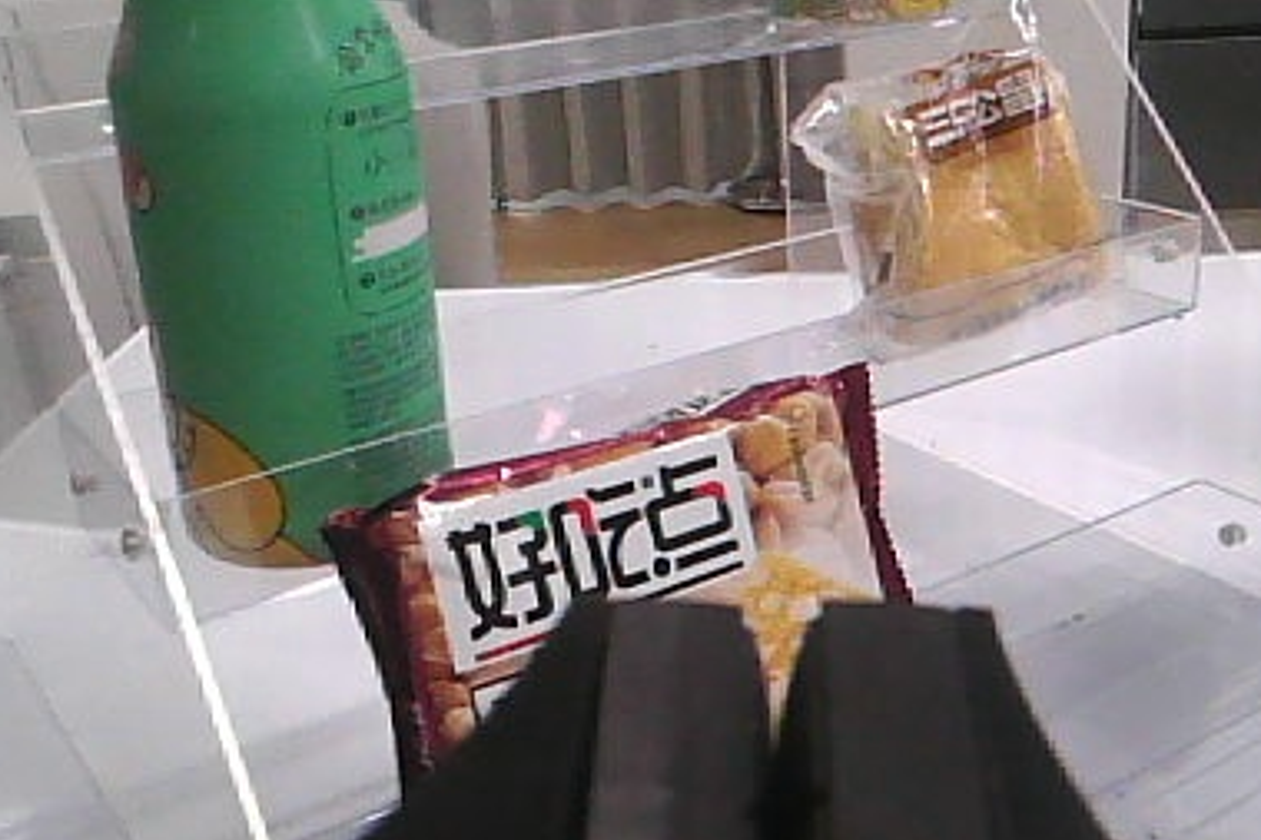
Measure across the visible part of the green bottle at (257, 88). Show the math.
Real size ≈ 6.3 cm
Edges: (112, 109), (405, 67)
Size in the image = √((405 - 112)² + (109 - 67)²) = 296 px
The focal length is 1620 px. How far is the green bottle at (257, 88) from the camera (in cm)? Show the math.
Distance = focal length × real size / size in the image = 1620 × 6.3 / 296 = 34.5 cm
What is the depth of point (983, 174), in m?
0.497
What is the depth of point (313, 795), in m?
0.471
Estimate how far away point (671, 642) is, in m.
0.111
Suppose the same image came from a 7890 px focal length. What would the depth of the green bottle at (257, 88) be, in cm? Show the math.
Distance = focal length × real size / size in the image = 7890 × 6.3 / 296 = 167.9 cm
